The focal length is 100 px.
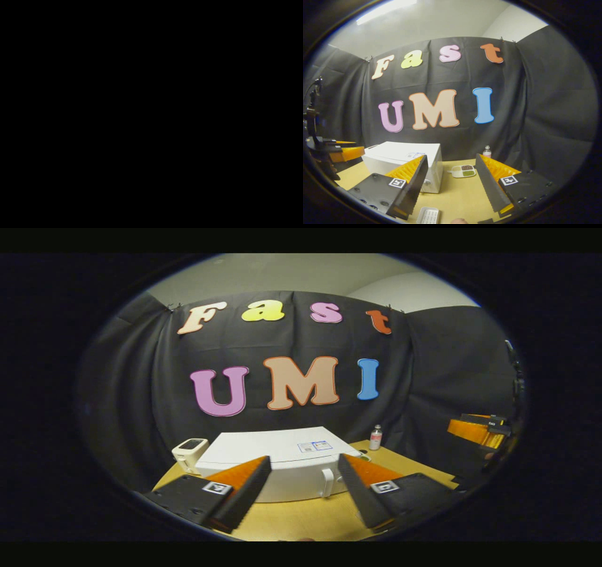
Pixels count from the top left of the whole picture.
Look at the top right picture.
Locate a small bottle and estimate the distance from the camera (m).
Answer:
(487, 151), 0.654 m

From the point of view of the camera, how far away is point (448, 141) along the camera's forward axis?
2.624 feet

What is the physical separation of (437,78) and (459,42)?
1.841 ft

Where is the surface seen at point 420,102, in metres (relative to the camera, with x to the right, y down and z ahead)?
(-0.262, -0.088, 0.793)

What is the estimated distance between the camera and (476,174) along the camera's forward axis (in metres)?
0.566

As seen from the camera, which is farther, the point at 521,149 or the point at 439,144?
the point at 521,149

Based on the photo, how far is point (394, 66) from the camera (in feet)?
2.657

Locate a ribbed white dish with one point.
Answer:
(428, 216)

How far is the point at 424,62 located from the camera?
2.634ft

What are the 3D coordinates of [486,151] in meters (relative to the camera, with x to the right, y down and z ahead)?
(0.253, 0.339, 0.660)

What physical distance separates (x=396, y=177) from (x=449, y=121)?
2.379 ft

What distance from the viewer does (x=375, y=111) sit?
817mm

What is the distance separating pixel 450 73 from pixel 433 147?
67.8cm

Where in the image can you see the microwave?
(406, 159)

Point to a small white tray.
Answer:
(463, 171)

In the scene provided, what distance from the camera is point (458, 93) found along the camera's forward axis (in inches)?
31.29

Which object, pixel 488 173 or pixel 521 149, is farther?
pixel 521 149

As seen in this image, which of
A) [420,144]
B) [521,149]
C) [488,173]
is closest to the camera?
[488,173]

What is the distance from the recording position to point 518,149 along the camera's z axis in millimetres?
800

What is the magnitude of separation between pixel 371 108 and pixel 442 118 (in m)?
0.817

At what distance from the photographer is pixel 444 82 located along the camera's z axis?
2.622 feet
